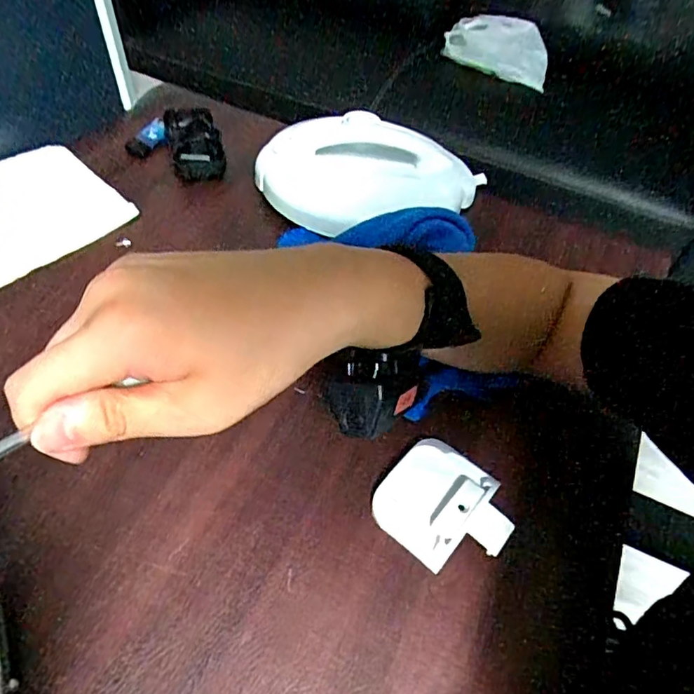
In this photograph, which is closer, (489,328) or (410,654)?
(410,654)

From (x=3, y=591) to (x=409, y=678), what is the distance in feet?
0.745

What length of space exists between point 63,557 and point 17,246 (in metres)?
0.300

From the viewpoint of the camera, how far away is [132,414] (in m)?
0.187

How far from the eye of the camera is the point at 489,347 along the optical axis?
1.274 feet

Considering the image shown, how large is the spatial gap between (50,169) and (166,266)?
0.429 m

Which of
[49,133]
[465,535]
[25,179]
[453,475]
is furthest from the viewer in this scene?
[49,133]

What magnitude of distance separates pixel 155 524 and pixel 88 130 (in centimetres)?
52.2

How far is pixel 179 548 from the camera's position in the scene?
329 mm

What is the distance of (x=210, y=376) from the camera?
19.3 cm

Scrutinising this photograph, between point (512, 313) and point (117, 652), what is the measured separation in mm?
317

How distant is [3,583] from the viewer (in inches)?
11.68

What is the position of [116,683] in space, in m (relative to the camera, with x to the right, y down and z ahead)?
(-0.121, 0.177, 0.282)

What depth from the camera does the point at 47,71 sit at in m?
0.598

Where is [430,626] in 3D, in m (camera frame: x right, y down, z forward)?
(0.049, 0.162, 0.312)

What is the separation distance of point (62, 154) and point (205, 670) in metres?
0.504

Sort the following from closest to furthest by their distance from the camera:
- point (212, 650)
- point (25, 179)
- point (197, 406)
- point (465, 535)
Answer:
point (197, 406) → point (212, 650) → point (465, 535) → point (25, 179)

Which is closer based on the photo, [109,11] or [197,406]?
[197,406]

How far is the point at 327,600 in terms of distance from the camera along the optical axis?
1.038 ft

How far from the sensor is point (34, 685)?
0.277 metres

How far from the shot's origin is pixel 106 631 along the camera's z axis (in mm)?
297

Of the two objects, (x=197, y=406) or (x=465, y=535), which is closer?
(x=197, y=406)

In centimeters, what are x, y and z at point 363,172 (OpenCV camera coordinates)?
(1.9, -20.1, 61.9)
